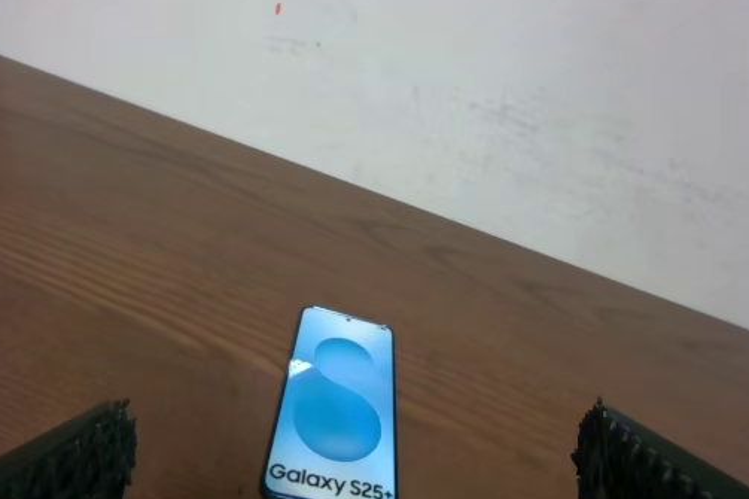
Q: Say whether the arm needs to shift left or right to align with the phone at (329, 474).
A: left
Q: I want to point straight at the phone at (329, 474). In my camera view, up or down?
A: down
Q: How far forward is the phone at (329, 474), measured from the fingertips along where the gripper points, in inches? Digits only.
A: 4.4
